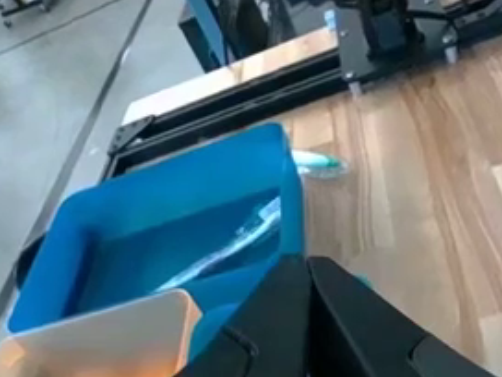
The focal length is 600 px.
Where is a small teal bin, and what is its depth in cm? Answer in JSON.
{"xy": [161, 215], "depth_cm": 63.4}
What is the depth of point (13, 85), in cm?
441.3
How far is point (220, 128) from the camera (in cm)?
72.8
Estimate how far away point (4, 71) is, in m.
4.815
